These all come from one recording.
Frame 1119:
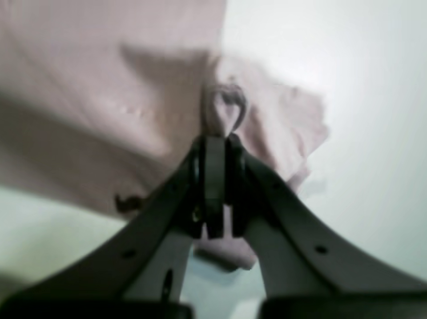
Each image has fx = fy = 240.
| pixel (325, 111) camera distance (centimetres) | 24.4 |
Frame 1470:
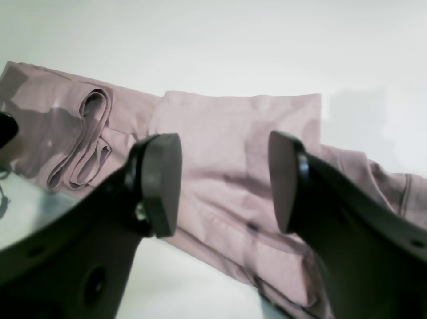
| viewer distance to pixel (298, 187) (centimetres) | 8.2 |
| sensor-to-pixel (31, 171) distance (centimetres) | 25.7 |
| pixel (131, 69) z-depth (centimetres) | 25.8 |
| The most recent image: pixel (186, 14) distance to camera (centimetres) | 25.7 |
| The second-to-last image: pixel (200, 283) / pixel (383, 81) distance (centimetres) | 28.3 |
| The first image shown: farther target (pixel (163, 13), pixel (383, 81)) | pixel (383, 81) |
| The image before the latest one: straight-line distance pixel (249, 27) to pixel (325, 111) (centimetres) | 11.1 |
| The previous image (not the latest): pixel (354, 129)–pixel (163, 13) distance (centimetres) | 21.6 |
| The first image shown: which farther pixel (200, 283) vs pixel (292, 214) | pixel (200, 283) |
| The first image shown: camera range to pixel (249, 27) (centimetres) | 22.1 |
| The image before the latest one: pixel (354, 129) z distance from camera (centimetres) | 25.3 |
